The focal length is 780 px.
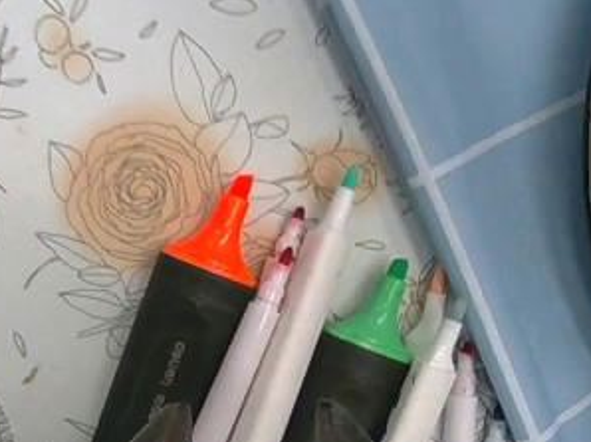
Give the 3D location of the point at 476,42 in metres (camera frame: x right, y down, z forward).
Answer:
(0.051, -0.050, 0.230)

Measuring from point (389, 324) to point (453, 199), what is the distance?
3.8 centimetres

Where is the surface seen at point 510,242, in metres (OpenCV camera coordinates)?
(0.061, 0.007, 0.225)

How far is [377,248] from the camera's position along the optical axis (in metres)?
0.23

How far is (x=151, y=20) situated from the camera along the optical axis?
0.710 feet

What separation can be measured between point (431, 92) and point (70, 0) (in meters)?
0.10

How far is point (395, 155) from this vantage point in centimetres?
22.5

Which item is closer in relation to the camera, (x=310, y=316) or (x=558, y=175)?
(x=310, y=316)

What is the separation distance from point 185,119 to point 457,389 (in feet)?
0.36

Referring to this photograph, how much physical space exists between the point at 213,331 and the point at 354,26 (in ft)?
0.29

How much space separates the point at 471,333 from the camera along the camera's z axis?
0.758 feet

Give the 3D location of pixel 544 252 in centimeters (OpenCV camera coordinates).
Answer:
(7.2, 1.0, 23.0)

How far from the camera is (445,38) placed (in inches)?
8.88

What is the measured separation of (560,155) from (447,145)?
0.04 metres

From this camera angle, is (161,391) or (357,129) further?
(357,129)

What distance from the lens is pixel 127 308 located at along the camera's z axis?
0.21m

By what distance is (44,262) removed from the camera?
0.21m

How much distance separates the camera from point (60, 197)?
0.690 feet

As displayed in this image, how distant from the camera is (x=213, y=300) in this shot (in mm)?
202

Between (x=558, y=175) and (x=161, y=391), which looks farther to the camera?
(x=558, y=175)

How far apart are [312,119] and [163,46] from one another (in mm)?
45
